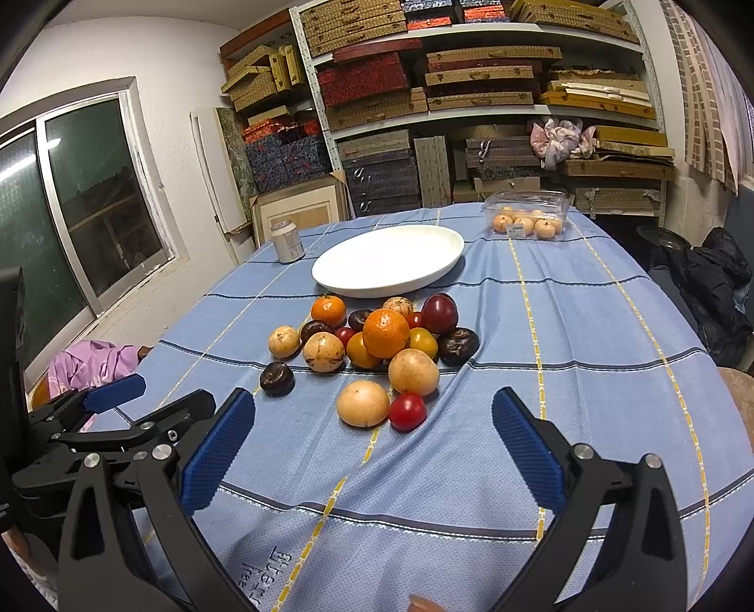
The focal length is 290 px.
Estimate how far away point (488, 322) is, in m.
0.322
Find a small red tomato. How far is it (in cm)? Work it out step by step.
Pixel: (408, 412)
Edges: (391, 425), (422, 399)
Apparent span = sqrt((422 - 391)^2 + (425 - 399)^2) = 40 px
Physical span: about 3.4 cm
Depth = focal length * physical span / apparent span = 290 * 3.4 / 40 = 24.6 cm
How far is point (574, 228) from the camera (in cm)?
47.8
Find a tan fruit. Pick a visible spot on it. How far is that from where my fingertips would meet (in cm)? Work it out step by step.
Where the fingertips would meet: at (374, 389), depth: about 12.9 cm
Tan fruit: at (363, 403), depth: about 23.9 cm
Forward = object depth - fingertip depth = 23.9 - 12.9 = 11.0 cm
Right of the fingertips: about -0.9 cm
Down from the fingertips: about 4.4 cm
Distance = sqrt(forward^2 + right^2 + down^2) = sqrt(11.0^2 + (-0.9)^2 + 4.4^2) = 11.9 cm
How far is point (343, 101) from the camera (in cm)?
115.7
